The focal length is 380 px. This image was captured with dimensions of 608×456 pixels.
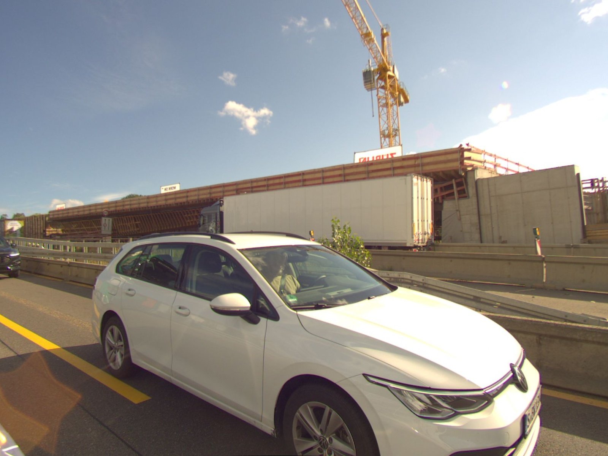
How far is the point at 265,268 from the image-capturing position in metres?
4.40

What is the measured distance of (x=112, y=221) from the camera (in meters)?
43.9

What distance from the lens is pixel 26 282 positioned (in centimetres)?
1185

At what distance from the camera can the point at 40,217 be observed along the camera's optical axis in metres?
61.0

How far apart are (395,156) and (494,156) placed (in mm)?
6332

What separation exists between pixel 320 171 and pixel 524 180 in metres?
12.7

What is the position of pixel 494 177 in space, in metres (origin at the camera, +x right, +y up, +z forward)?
(11.76, 3.07, 24.33)

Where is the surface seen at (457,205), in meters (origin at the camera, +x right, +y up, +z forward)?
(9.09, 1.33, 23.20)

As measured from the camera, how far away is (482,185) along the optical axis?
22.6 metres

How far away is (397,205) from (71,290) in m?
13.8

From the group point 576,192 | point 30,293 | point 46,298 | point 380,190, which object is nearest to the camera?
point 46,298

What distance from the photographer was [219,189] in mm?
34533

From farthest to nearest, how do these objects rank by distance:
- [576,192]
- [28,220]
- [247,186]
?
[28,220], [247,186], [576,192]

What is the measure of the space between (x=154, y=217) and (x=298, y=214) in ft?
92.6

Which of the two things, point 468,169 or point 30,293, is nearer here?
point 30,293

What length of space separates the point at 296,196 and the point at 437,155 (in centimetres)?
879

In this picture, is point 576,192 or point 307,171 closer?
point 576,192

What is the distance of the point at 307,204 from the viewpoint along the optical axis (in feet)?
70.7

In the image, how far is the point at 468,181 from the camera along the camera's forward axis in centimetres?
2292

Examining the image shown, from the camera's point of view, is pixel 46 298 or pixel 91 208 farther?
pixel 91 208

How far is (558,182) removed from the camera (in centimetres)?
2059

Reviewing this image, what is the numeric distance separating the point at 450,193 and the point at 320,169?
36.3 ft

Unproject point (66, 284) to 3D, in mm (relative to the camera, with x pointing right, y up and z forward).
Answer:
(-7298, -1679, 11210)
